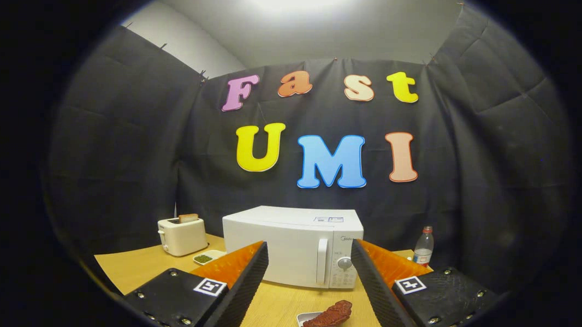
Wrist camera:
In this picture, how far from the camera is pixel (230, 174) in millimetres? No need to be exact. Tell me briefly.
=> Close to 1003mm.
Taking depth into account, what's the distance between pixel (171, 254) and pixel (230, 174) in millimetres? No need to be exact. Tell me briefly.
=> approx 611mm
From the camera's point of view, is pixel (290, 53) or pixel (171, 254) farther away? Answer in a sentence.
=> That would be pixel (290, 53).
